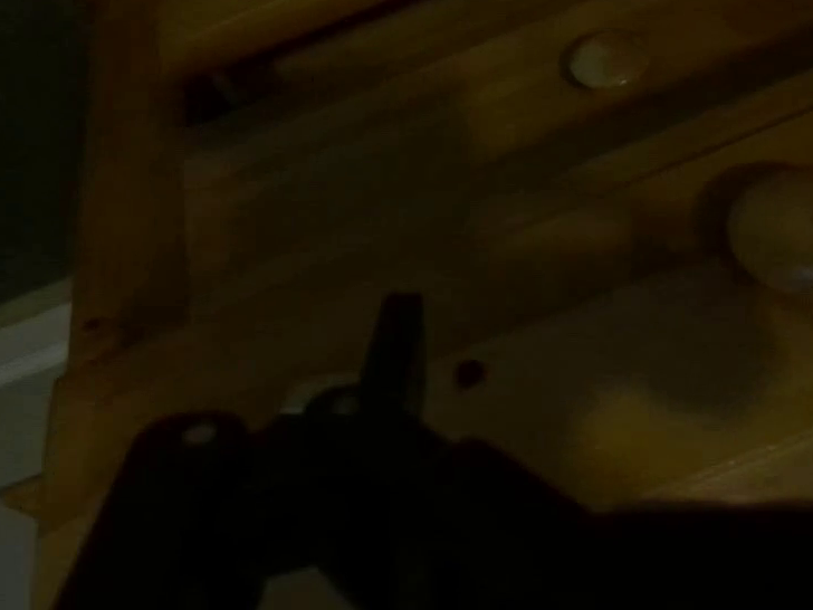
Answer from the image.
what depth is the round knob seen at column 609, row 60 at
45.6 centimetres.
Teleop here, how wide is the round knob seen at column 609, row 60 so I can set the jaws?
4.4 centimetres.
